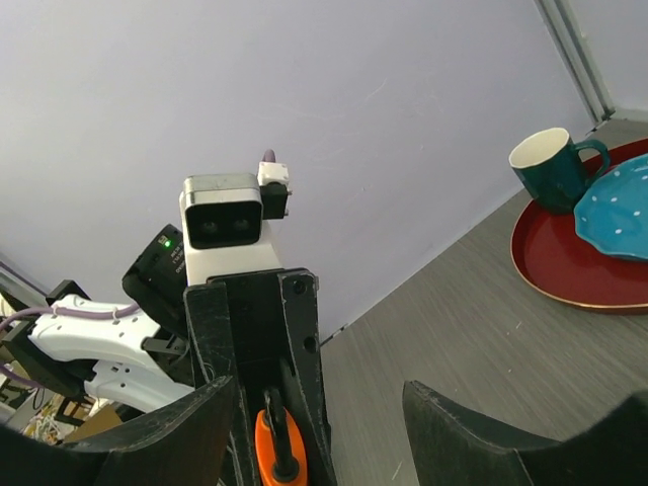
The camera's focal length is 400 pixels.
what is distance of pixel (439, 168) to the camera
25.2 in
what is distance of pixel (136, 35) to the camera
18.9 in
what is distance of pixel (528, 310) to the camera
17.6 in
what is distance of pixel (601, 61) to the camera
22.8 in
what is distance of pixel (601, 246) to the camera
16.9 in
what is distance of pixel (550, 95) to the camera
24.4 in
